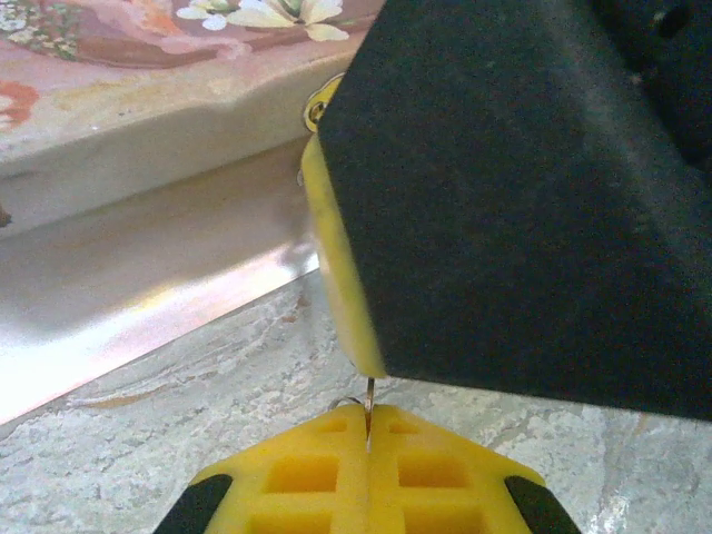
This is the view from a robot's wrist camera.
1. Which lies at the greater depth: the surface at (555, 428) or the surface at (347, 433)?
The surface at (555, 428).
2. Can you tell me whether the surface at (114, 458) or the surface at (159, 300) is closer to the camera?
The surface at (114, 458).
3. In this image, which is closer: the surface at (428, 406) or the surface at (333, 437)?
The surface at (333, 437).
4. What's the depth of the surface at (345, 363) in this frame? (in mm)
145 mm.
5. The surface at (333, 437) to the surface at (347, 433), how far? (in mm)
3 mm.
